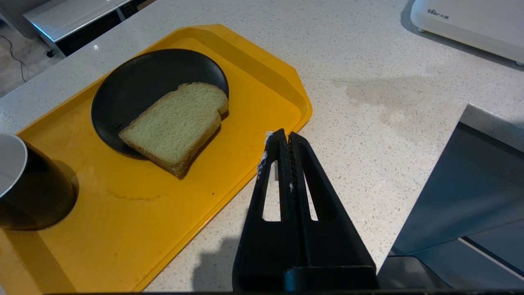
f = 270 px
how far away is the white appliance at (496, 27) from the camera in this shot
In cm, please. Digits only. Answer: 40.7
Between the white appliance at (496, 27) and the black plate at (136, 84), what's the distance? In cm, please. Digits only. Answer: 56.2
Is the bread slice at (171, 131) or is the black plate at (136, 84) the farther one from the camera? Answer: black plate
